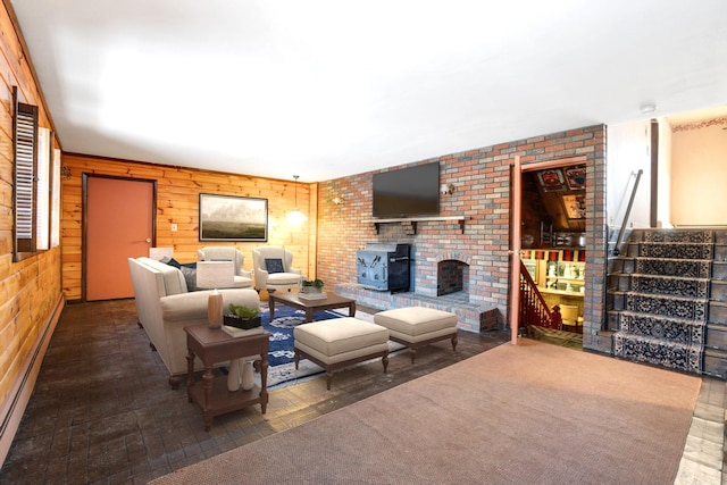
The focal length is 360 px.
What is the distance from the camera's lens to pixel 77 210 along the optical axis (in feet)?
18.5

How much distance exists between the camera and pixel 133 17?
211 cm

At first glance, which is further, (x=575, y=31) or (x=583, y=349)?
(x=583, y=349)

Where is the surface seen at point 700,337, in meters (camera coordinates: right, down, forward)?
(3.10, 0.88, 3.28)

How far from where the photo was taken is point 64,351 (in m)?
3.38

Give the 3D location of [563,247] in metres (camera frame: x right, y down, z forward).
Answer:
(3.65, 0.08, 6.48)

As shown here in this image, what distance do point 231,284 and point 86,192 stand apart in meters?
4.95

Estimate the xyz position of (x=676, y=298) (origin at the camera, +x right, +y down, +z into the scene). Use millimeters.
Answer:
(3173, 564, 3615)

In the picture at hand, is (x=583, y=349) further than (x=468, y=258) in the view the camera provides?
No

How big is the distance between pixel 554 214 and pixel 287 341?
5235 mm

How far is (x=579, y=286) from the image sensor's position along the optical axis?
257 inches

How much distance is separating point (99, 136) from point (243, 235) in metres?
3.07

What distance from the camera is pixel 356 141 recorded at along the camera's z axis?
184 inches

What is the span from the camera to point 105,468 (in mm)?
1742

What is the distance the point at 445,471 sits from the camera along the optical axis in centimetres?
176

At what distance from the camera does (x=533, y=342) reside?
13.1 ft

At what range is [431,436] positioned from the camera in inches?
81.1

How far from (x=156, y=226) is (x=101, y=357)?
3518mm

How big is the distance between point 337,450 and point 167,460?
86 centimetres

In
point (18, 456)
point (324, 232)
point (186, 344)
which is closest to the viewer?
point (18, 456)

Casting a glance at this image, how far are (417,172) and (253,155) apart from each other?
2584 mm

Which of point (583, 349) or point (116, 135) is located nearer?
point (583, 349)

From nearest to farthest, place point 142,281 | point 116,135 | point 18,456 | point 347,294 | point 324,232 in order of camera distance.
point 18,456, point 142,281, point 116,135, point 347,294, point 324,232
